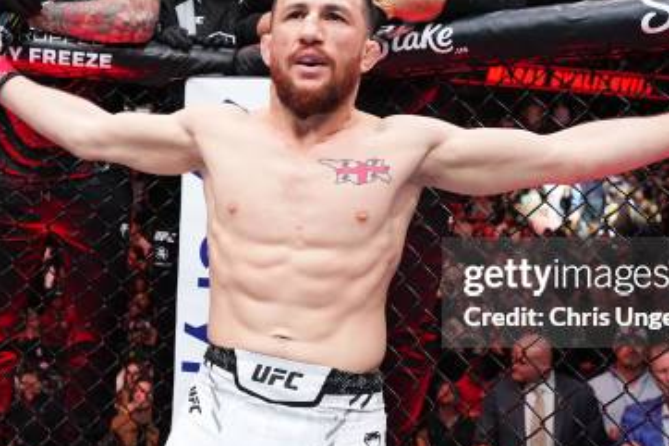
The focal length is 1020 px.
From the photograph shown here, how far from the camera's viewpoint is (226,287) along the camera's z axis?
1.89m

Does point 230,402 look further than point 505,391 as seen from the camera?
No

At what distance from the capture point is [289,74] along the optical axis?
1875 millimetres

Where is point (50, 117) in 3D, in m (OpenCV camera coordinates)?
(-0.56, -0.21, 2.00)

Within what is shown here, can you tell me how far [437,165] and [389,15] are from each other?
1.24 ft

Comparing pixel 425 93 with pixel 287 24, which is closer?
pixel 287 24

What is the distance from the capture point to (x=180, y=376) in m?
2.25

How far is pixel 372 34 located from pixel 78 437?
1.20 meters

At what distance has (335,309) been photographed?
1835 millimetres

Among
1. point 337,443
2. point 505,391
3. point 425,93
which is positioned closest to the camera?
point 337,443

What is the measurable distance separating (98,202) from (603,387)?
84.6 inches

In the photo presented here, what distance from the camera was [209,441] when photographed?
182cm

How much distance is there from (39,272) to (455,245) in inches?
43.7

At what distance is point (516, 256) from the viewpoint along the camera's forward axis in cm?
245

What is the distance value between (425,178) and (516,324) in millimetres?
989

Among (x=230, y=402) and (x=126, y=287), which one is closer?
(x=230, y=402)

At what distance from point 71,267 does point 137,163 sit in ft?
2.10

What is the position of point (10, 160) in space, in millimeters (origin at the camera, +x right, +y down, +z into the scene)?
(-809, -157, 2554)

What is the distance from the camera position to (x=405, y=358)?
2.33 metres

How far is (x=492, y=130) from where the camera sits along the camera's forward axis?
73.2 inches

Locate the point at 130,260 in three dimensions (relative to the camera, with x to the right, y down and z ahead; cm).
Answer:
(-55, 10, 279)

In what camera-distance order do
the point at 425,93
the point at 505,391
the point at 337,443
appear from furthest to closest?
the point at 505,391 > the point at 425,93 > the point at 337,443

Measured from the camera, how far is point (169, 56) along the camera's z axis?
7.58 ft
